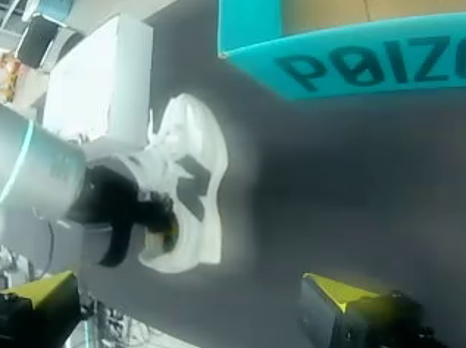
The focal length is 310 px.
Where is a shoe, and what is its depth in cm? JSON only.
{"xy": [181, 166], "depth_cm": 45.8}
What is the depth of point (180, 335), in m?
0.510
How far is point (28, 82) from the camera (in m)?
3.821
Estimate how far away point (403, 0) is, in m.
0.306
